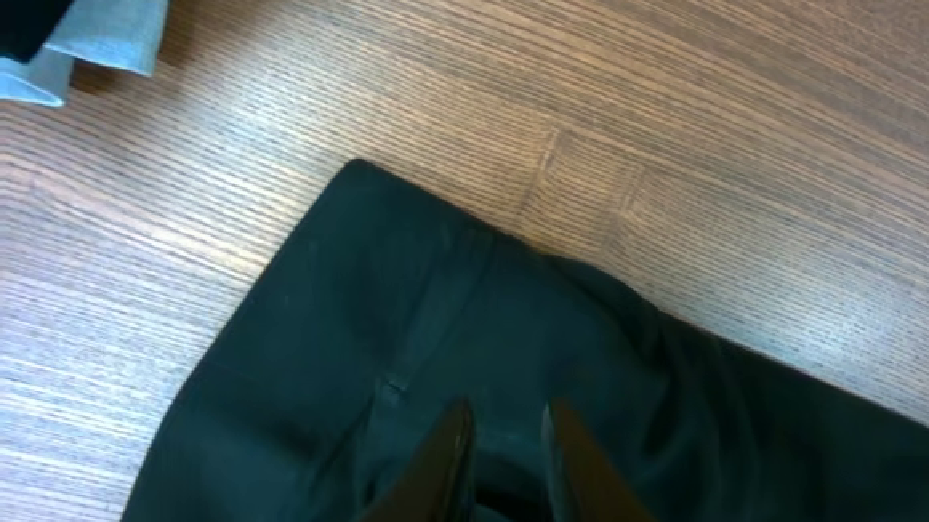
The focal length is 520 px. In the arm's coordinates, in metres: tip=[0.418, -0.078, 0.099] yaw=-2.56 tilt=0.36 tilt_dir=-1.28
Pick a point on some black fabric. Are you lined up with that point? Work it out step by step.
Black fabric: at (479, 317)
Spot straight below the gripper: (481, 297)
Offset right in the picture ≈ -0.001 m
Offset up in the picture ≈ -0.008 m
Picture right, in the arm's axes = (cos(yaw), sin(yaw)) = (cos(-2.56), sin(-2.56)) = (-0.836, -0.549)
Picture up, in the arm's axes = (-sin(yaw), cos(yaw)) = (0.549, -0.836)
Move = offset right × picture right + offset up × picture up = -0.001 × (-0.836, -0.549) + (-0.008) × (0.549, -0.836) = (-0.004, 0.007) m
New position = tip + move = (0.418, -0.078) + (-0.004, 0.007) = (0.414, -0.071) m
Length of the move = √((-0.004)² + 0.007²) = 0.008 m
Lined up (within 0.02 m)? 0.008 < 0.02, so yes
